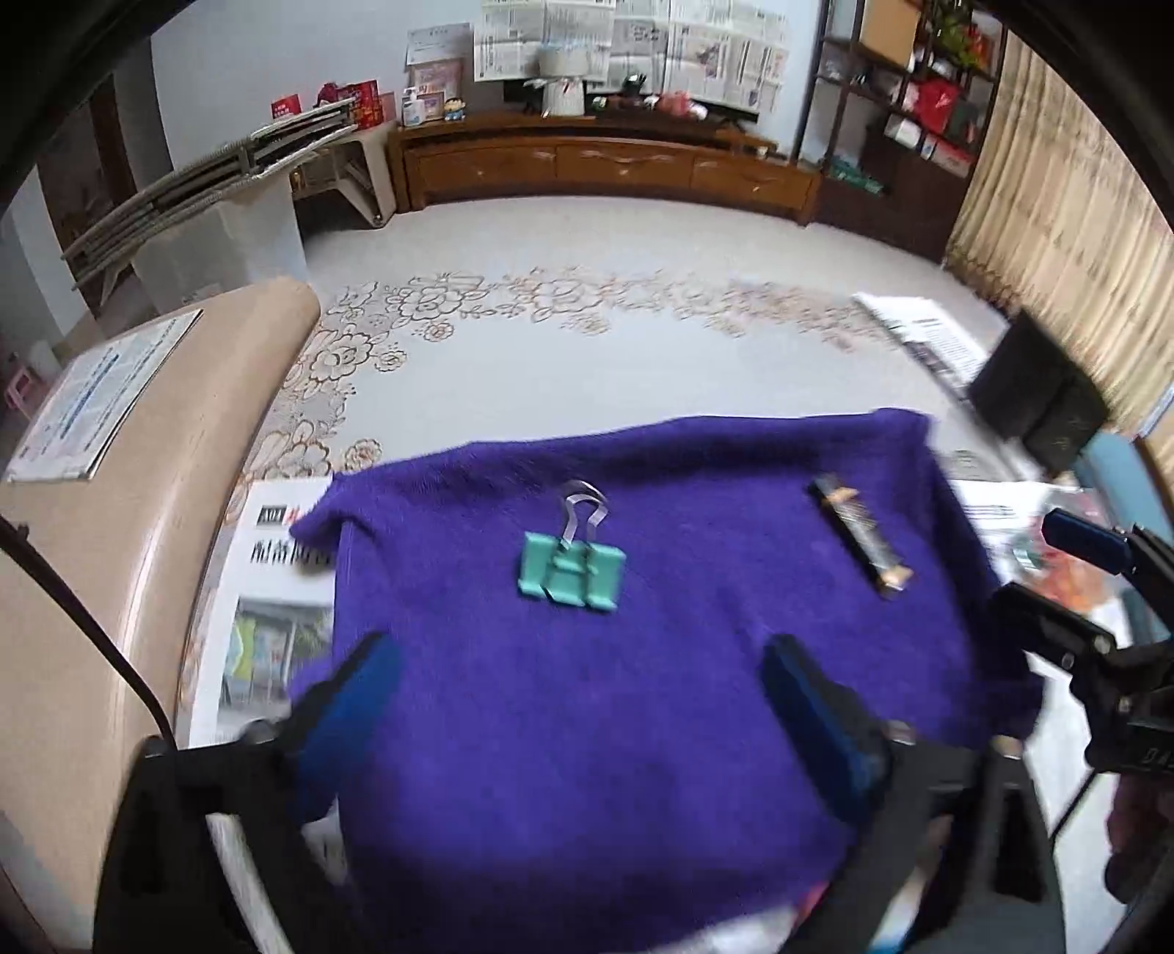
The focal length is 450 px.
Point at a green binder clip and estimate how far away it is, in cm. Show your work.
Pixel: (569, 571)
Endpoints: (524, 535), (622, 550)
Apparent size = √((622 − 524)² + (550 − 535)²) = 99 px
Actual size ≈ 4.1 cm
Depth = focal length × actual size / apparent size = 450 × 4.1 / 99 = 18.6 cm
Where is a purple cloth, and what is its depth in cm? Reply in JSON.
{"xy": [572, 780], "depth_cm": 15.4}
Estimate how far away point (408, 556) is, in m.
0.19
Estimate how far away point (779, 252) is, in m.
1.39
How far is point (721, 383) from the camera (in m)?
0.29
